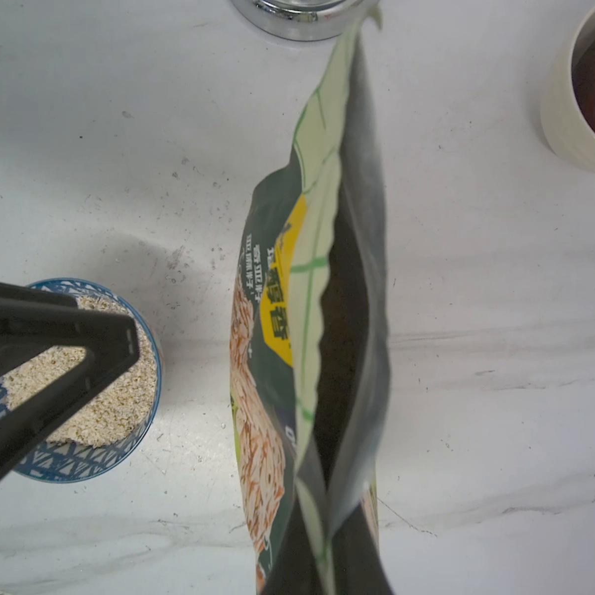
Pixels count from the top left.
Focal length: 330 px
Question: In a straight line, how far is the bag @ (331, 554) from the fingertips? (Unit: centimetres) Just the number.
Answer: 3.3

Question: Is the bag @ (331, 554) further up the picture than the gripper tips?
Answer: No

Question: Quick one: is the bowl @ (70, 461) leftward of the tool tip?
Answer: Yes

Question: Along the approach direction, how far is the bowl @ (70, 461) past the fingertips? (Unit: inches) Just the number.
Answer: 3.4

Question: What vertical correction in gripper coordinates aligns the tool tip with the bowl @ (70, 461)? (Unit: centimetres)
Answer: down 9.8

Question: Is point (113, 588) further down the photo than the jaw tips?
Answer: Yes

